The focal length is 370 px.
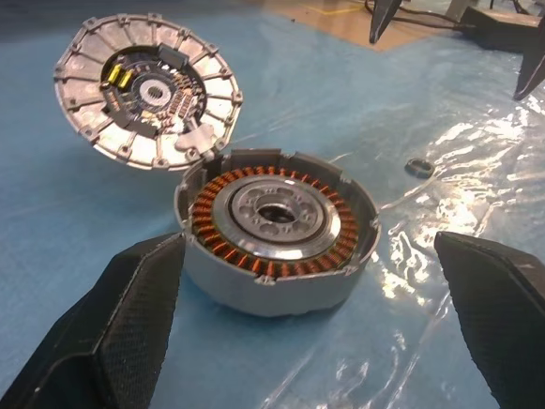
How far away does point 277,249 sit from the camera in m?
0.157

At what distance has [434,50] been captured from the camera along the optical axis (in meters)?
0.634

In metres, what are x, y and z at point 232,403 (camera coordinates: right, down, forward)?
(-0.016, 0.078, 0.144)

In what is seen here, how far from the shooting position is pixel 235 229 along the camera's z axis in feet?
0.535

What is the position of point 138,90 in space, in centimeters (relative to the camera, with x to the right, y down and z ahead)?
(-7.1, -6.1, 19.7)

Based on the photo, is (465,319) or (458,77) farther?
(458,77)

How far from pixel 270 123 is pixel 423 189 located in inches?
5.53

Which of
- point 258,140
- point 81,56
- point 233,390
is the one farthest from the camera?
point 258,140

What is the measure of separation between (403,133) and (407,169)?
6.7 centimetres

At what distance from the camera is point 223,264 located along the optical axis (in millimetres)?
143

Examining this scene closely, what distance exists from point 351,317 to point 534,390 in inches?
4.84

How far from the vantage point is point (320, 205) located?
0.185 meters

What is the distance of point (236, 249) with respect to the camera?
15.4cm

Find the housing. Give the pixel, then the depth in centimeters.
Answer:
(278, 227), 16.9 centimeters

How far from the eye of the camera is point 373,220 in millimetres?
184

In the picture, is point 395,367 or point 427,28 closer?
point 395,367

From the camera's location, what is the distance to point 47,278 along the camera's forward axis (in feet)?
0.568

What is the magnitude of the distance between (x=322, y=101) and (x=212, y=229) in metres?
0.267
